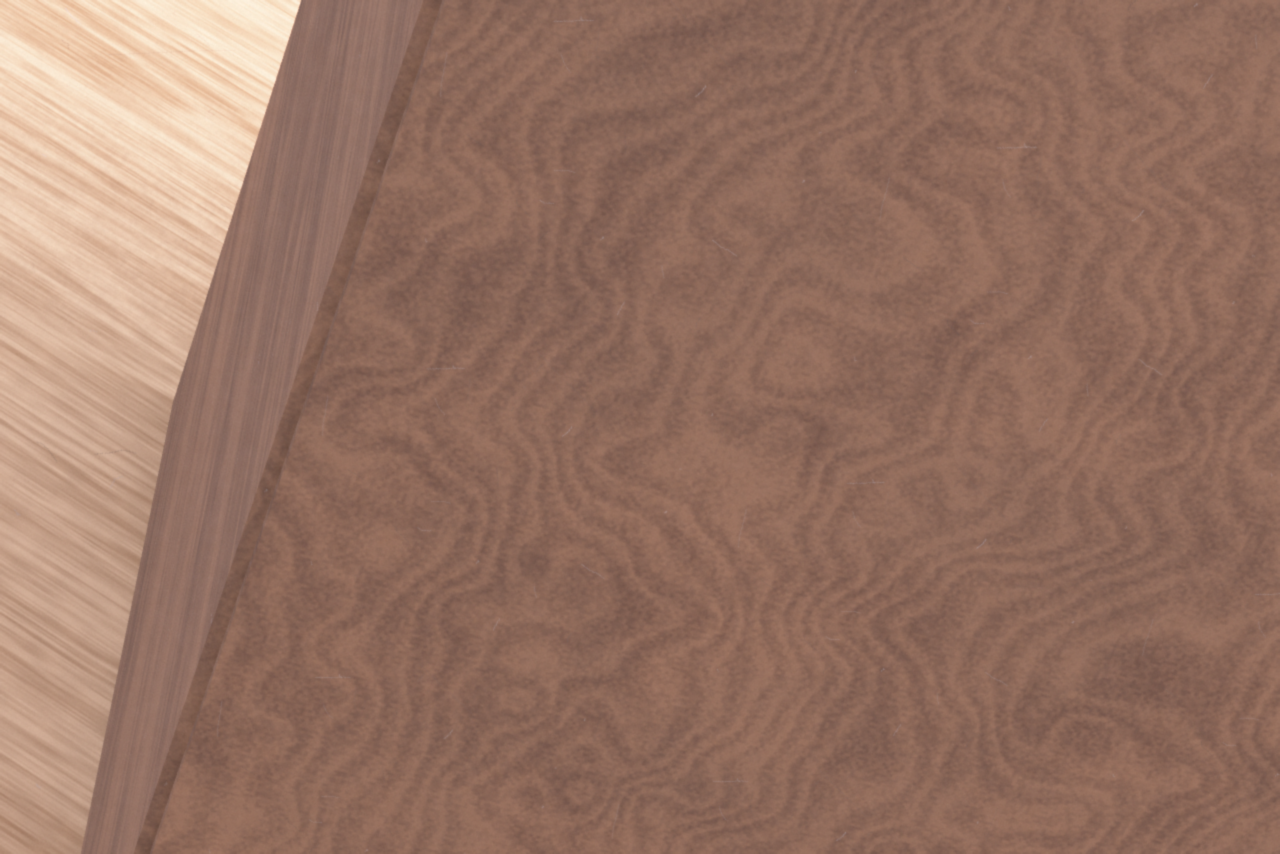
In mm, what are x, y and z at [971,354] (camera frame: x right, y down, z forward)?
(67, -15, 935)

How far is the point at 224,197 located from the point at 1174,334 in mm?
590

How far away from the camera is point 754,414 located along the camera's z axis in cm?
94.7

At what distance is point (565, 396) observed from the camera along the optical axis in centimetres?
94.7

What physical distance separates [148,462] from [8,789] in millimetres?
147

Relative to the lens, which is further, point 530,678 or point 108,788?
point 108,788

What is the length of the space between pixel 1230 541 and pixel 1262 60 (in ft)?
0.399

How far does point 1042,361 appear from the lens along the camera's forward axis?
3.067 feet

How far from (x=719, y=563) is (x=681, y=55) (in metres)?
0.130

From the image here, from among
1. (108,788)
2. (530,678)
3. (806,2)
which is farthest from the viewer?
(108,788)

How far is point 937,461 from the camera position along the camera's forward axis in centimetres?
95.3

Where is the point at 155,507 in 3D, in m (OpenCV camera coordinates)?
(-0.139, 0.023, 1.325)

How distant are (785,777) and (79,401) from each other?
0.420 metres

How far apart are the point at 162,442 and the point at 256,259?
202 millimetres

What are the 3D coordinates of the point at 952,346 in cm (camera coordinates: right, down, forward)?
(6.3, -1.6, 93.4)

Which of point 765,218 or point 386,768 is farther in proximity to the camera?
point 386,768

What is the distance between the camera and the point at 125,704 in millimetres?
1218

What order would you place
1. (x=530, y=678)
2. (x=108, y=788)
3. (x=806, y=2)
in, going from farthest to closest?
1. (x=108, y=788)
2. (x=530, y=678)
3. (x=806, y=2)

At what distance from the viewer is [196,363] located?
1.317 meters

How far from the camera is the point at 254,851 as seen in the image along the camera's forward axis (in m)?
1.034

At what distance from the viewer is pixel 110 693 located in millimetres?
1284

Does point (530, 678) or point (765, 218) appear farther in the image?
point (530, 678)

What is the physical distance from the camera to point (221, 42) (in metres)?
1.527
